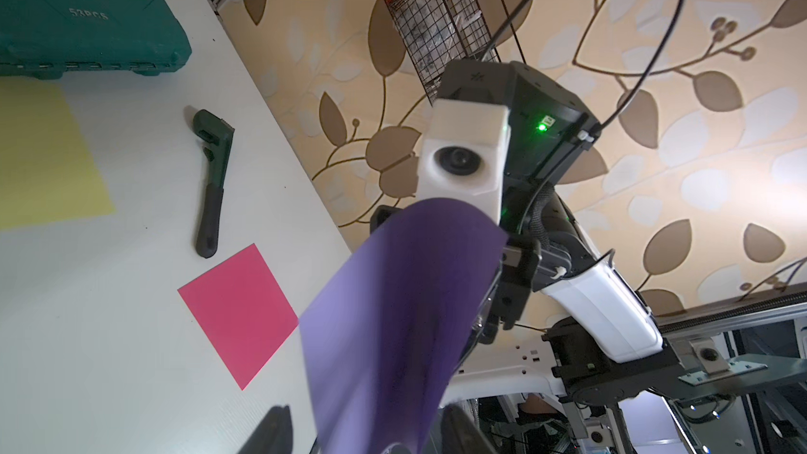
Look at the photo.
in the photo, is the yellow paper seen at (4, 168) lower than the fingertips No.
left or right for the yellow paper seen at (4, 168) Left, judging by the image.
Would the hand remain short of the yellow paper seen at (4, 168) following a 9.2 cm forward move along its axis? yes
